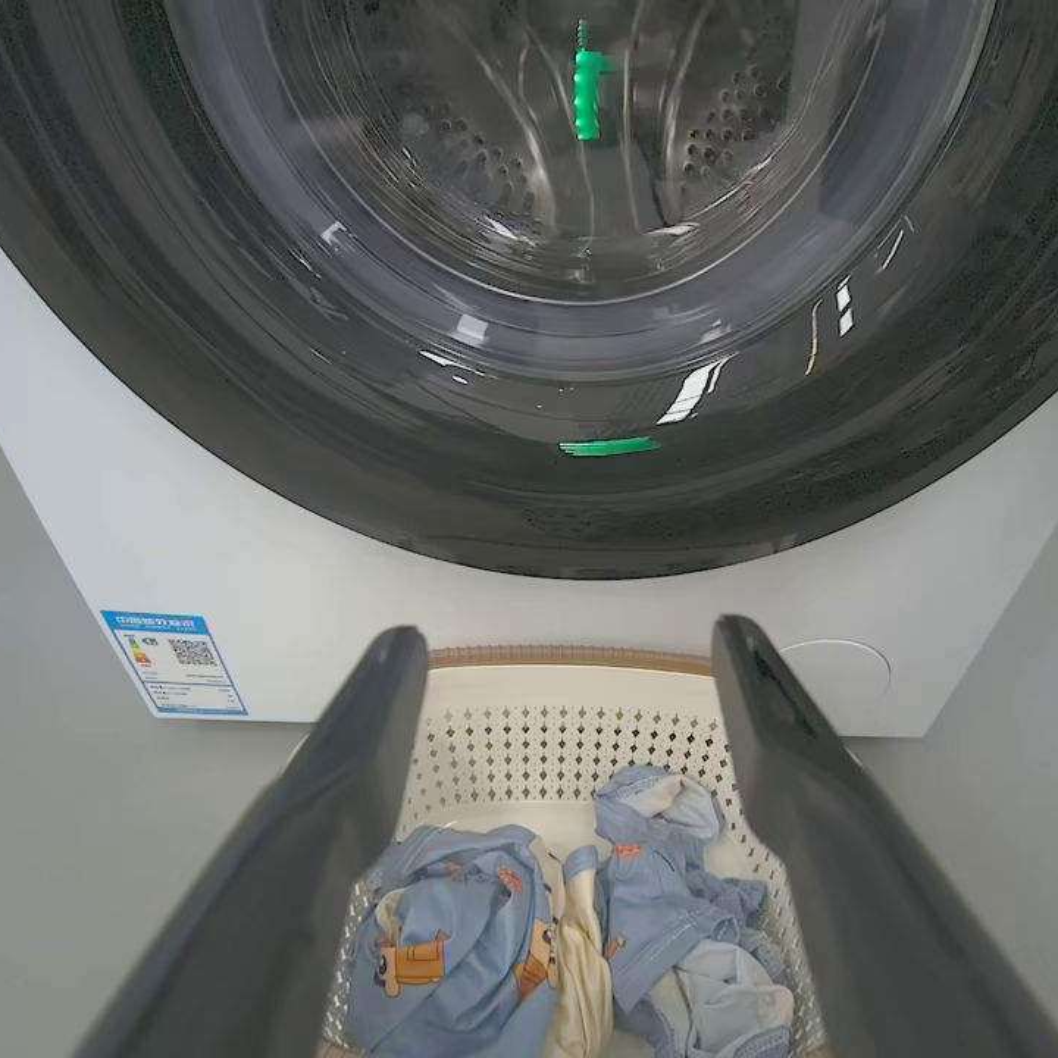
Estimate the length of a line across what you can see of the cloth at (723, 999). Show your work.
Real size ≈ 7.4 cm
Edges: (644, 999), (792, 999)
Apparent size = 792 − 644 = 148 px
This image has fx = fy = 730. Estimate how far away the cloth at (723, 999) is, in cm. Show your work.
Distance from the camera = focal length × real size ÷ apparent size = 730 × 7.4 ÷ 148 = 36.5 cm
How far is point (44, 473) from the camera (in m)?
0.37
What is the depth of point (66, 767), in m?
0.50
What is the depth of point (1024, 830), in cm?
50.4
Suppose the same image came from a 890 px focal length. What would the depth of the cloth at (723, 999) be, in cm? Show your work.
Distance from the camera = focal length × real size ÷ apparent size = 890 × 7.4 ÷ 148 = 44.5 cm
